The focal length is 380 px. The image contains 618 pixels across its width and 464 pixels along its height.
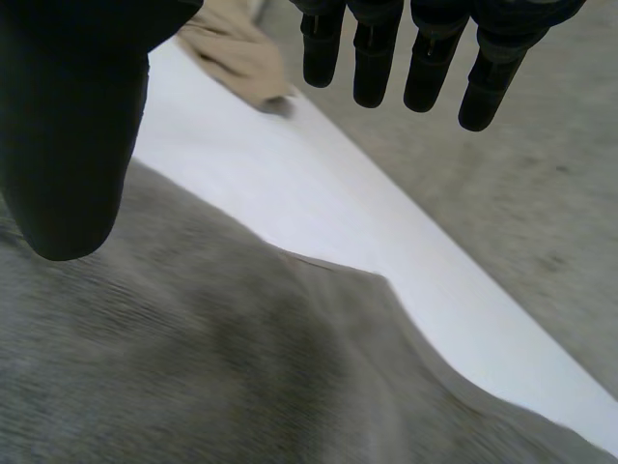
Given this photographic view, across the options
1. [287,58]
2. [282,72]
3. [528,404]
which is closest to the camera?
[528,404]

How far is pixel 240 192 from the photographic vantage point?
1.365 ft

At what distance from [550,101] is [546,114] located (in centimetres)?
1.7

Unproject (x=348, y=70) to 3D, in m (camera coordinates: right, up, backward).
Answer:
(0.080, 0.298, -0.714)

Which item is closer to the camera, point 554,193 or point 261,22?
point 554,193

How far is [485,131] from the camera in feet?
1.809

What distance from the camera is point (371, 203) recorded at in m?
0.531

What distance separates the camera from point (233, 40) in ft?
1.810

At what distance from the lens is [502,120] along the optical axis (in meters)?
0.535

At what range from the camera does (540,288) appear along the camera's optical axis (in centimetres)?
50.9

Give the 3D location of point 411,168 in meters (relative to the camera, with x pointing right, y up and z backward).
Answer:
(0.176, 0.100, -0.631)

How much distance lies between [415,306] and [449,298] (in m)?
0.071

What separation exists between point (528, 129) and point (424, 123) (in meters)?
0.154

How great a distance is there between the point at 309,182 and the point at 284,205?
0.066 metres

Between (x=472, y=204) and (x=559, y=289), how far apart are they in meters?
0.160

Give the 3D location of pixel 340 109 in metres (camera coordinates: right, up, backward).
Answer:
(0.067, 0.228, -0.728)

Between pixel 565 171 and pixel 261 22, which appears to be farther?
pixel 261 22

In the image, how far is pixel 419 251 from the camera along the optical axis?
0.502m

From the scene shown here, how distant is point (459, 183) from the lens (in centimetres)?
57.9

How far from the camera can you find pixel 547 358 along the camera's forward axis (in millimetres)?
455

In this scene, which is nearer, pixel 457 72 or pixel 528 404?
pixel 528 404

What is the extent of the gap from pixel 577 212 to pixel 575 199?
1.6 cm

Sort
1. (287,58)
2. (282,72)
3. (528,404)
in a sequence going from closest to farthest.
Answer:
(528,404) < (282,72) < (287,58)
